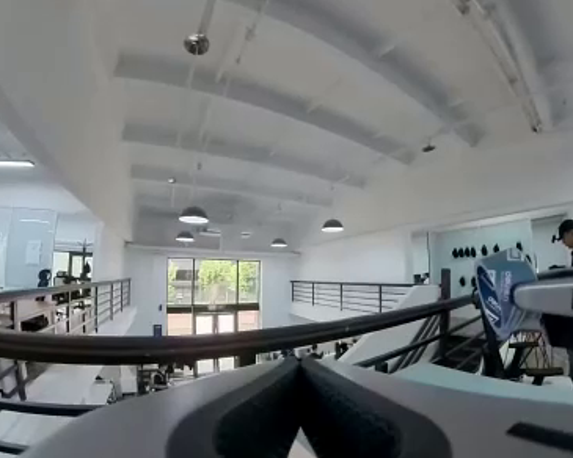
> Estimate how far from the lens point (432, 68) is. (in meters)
The camera is 2.437 meters from point (432, 68).
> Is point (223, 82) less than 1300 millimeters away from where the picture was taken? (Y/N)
N.
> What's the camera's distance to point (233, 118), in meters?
Close to 3.675 meters.
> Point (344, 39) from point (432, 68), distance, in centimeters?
That's roughly 130.2 centimeters.
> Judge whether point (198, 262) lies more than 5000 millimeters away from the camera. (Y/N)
Y.
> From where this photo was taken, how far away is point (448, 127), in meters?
3.236 meters from the camera.
